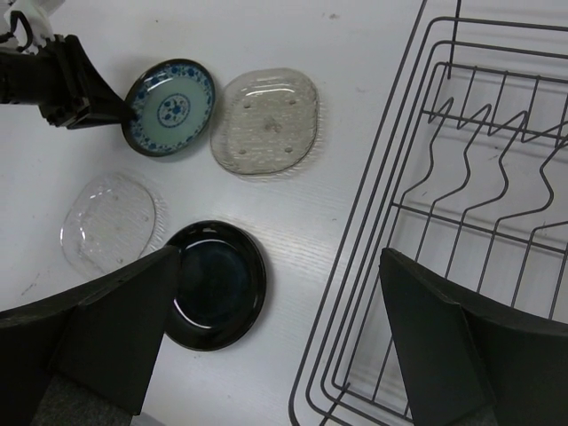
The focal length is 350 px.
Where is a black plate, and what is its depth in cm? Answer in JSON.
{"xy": [217, 303], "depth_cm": 40.9}
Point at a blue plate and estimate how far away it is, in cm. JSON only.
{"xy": [172, 97], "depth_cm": 50.0}
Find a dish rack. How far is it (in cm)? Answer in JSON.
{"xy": [462, 191], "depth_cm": 36.7}
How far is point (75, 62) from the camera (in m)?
0.415
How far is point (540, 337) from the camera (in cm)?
5.4
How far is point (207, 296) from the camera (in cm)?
41.4
